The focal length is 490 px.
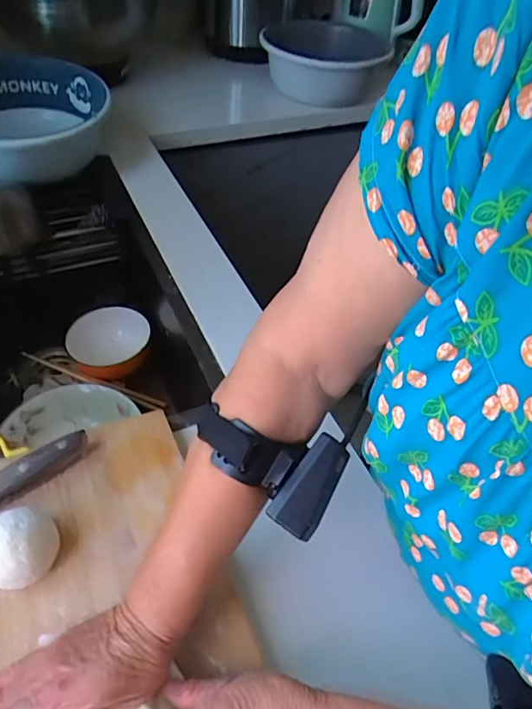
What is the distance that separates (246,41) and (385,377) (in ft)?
4.226

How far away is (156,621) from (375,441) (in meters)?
0.195

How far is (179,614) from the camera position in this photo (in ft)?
1.100

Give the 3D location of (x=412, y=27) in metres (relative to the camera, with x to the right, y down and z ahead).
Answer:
(0.382, -0.853, 1.286)

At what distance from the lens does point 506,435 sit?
0.220 meters

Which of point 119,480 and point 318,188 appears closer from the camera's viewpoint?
point 119,480

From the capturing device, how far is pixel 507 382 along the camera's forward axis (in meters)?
0.210

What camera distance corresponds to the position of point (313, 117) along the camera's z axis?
117.5 cm

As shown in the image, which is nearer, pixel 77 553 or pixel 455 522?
pixel 455 522

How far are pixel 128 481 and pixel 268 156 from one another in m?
0.959

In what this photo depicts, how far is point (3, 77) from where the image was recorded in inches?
37.23

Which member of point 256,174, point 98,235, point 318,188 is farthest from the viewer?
point 318,188

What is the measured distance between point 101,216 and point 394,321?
0.657 metres

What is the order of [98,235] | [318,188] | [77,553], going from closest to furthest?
[77,553]
[98,235]
[318,188]

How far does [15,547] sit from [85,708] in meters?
0.133

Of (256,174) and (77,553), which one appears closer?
(77,553)

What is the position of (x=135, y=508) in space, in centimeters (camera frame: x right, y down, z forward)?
(-11.9, 14.0, 44.7)

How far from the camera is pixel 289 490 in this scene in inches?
13.05

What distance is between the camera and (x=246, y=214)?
1305mm

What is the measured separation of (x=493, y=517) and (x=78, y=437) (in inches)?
14.68

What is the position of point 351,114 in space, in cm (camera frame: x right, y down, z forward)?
(21.3, -59.3, 121.8)

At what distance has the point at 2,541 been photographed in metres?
0.378

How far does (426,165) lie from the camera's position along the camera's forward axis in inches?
8.77
